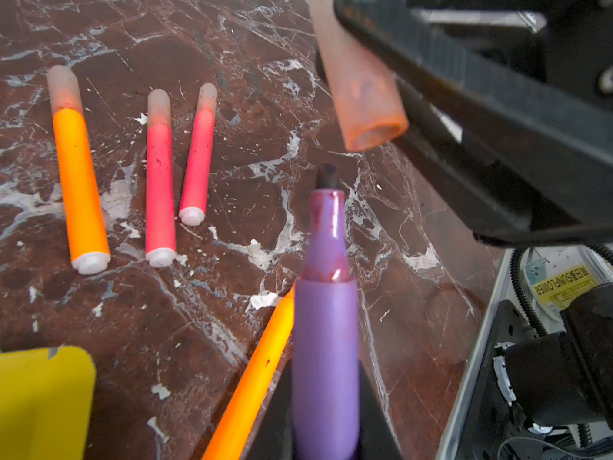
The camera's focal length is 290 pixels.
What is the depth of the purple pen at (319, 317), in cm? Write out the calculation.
Physical size ≈ 1.3 cm
Edges: (294, 318), (357, 317)
Size in pixels = √((357 − 294)² + (318 − 317)²) = 63 px
Distance = focal length × physical size ÷ size in pixels = 290 × 1.3 ÷ 63 = 6.0 cm
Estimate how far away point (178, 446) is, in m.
0.137
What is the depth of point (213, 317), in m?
0.175
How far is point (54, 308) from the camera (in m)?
0.139
